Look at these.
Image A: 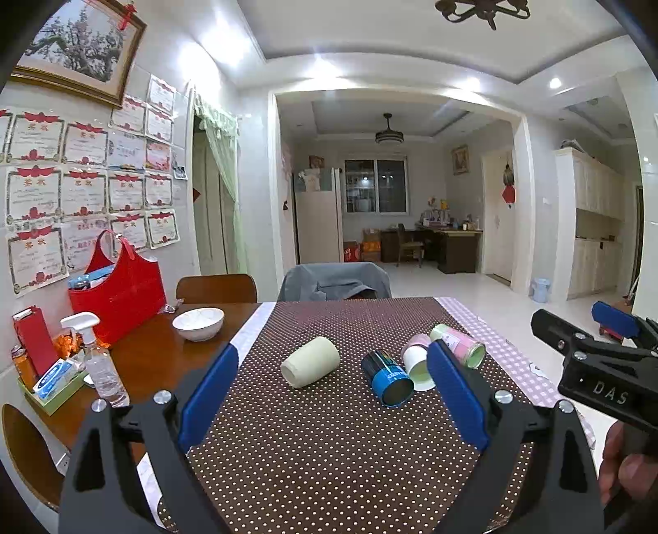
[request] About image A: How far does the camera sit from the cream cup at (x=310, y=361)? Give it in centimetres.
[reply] 47 centimetres or so.
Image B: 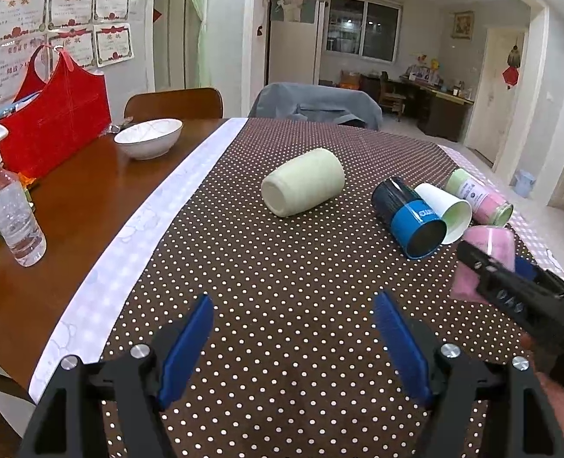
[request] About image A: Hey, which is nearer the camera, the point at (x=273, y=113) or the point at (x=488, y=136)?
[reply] Looks like the point at (x=273, y=113).
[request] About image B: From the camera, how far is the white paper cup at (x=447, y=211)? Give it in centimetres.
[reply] 34 centimetres or so.
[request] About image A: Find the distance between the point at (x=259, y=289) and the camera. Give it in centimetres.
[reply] It's roughly 268 centimetres from the lens.
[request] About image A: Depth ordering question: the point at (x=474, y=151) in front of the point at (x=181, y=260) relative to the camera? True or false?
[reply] false
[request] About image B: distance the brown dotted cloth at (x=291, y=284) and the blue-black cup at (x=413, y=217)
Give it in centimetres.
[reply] roughly 17 centimetres
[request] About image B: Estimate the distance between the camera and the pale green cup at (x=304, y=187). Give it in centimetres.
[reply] Roughly 35 centimetres.
